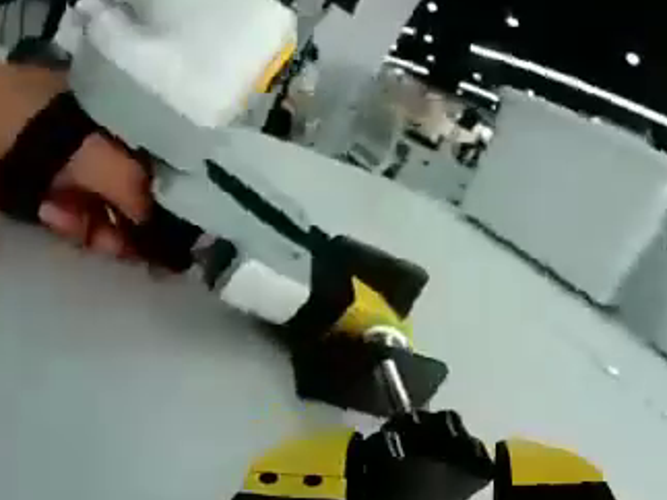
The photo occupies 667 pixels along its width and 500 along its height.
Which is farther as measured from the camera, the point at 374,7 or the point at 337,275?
the point at 374,7

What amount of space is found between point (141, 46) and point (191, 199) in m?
0.052

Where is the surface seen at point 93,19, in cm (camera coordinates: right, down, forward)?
(-8.0, -6.8, 10.8)

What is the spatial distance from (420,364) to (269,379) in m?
0.058

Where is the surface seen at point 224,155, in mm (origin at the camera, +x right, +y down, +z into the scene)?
(-52, -42, 195)

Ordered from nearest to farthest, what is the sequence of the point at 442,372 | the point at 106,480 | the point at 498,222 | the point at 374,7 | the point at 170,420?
the point at 106,480
the point at 170,420
the point at 442,372
the point at 498,222
the point at 374,7

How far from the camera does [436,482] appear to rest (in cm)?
10.2

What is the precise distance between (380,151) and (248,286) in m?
3.016

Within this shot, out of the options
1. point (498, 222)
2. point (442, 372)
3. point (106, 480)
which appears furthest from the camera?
point (498, 222)

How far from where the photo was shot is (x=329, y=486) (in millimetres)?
84

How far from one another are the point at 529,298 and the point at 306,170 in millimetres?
323

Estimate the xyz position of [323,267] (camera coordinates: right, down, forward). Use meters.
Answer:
(-0.004, 0.007, 0.182)

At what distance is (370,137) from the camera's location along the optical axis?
3.111m

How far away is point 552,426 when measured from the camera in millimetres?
214

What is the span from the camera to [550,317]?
1.457 ft

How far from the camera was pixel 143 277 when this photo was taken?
182 mm

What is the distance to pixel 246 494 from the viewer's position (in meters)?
0.081

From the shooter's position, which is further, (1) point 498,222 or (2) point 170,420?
(1) point 498,222

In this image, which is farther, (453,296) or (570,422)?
(453,296)

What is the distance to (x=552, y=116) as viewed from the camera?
0.684 meters

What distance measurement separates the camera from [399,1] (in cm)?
398.0

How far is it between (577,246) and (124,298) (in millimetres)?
702

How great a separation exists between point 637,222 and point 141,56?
2.310 feet
